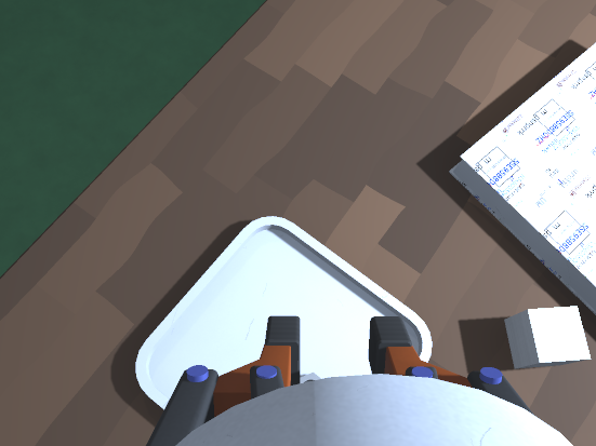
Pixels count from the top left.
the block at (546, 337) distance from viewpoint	27.7 centimetres.
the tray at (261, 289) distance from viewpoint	30.1 centimetres.
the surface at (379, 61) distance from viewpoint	37.1 centimetres.
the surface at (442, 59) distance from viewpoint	37.5 centimetres.
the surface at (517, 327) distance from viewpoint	29.3 centimetres.
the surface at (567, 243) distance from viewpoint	30.7 centimetres.
